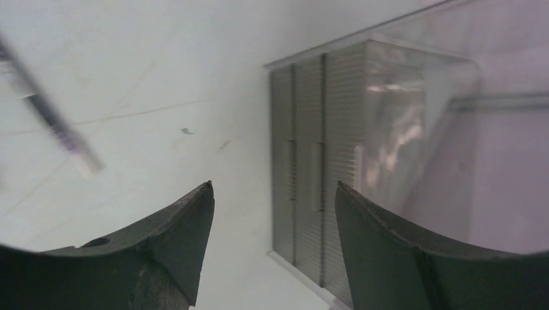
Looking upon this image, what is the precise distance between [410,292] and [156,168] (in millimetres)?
281

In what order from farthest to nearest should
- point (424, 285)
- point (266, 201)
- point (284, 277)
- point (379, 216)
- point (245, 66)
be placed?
point (284, 277), point (266, 201), point (245, 66), point (379, 216), point (424, 285)

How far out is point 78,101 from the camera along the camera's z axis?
0.837 feet

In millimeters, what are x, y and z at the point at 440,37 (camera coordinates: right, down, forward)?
(308, -222, 520)

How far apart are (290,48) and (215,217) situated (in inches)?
9.41

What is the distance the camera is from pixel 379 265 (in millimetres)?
85

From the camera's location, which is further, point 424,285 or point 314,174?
point 314,174

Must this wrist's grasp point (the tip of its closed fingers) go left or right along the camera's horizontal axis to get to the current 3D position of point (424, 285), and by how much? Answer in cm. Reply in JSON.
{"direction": "right", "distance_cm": 3.4}

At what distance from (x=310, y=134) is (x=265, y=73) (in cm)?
11.6

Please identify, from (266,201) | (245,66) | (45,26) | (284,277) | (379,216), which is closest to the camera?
(379,216)

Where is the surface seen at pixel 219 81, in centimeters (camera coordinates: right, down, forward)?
(-6.6, -8.6, 32.3)

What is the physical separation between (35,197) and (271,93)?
0.262m

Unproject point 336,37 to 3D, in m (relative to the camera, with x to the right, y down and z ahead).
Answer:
(0.087, -0.173, 0.408)

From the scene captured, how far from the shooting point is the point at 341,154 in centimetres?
25.0

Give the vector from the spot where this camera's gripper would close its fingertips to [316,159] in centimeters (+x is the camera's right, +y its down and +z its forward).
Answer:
(4.1, -1.2, 13.2)

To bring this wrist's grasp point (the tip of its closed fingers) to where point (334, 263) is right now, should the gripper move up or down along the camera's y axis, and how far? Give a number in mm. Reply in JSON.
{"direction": "down", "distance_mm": 90}

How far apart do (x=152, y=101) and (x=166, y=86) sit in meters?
0.021

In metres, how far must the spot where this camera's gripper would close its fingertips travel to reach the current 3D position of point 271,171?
0.223

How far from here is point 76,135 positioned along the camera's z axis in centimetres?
25.6

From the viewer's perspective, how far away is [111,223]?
27.9 centimetres

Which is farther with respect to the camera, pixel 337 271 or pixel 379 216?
pixel 337 271

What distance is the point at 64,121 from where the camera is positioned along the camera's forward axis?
250 mm

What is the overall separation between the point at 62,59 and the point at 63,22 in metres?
0.032

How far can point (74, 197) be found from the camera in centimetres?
26.1

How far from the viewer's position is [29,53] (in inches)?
9.21

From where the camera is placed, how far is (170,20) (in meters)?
0.289

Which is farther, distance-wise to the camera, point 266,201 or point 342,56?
point 266,201
